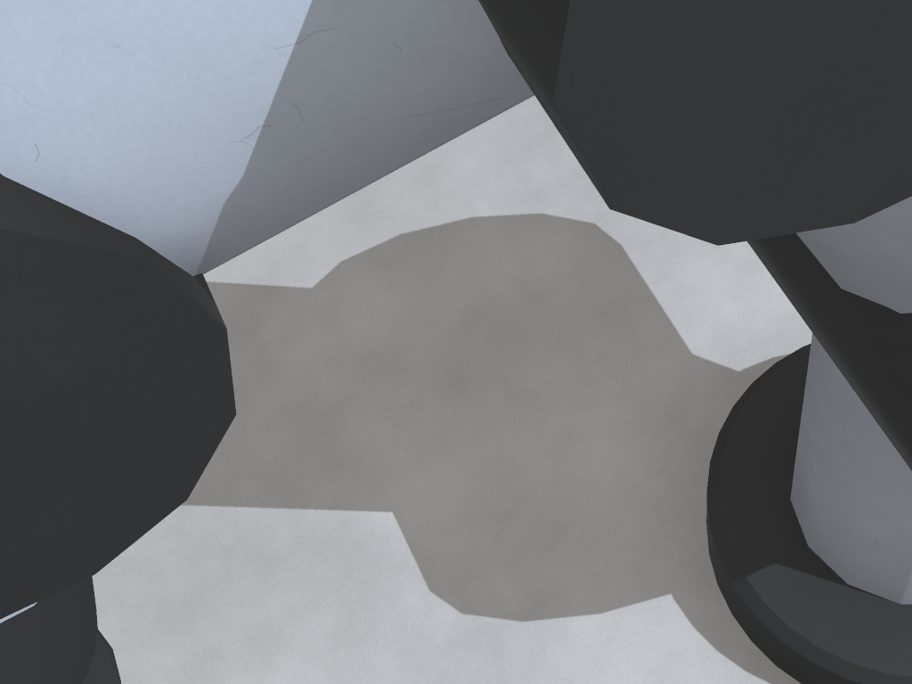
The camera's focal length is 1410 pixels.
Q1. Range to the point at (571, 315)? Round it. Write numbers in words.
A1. fifty-five centimetres

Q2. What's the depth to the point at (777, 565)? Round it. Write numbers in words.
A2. forty-five centimetres

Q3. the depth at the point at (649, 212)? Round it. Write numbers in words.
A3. sixteen centimetres

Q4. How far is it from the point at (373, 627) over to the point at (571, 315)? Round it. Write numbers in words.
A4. fourteen centimetres

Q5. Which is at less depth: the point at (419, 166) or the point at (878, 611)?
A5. the point at (878, 611)

